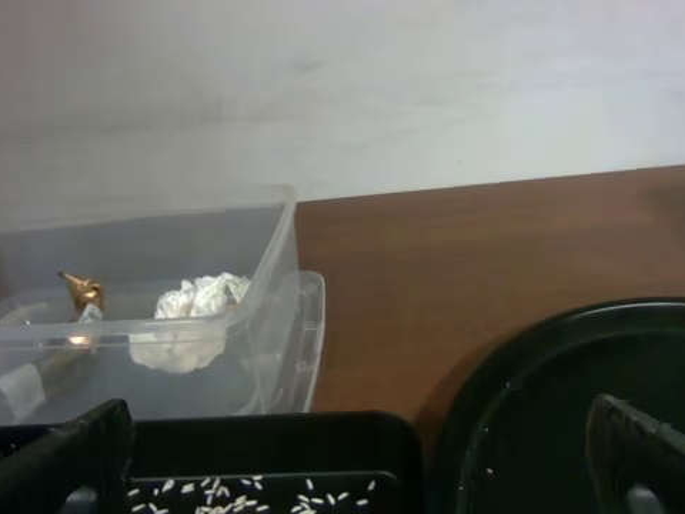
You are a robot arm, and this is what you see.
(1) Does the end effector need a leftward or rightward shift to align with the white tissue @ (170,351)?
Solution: left
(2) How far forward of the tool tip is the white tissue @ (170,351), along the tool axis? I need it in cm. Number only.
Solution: 13.2
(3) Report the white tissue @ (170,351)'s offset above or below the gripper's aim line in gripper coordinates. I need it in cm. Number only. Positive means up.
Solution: -8.4
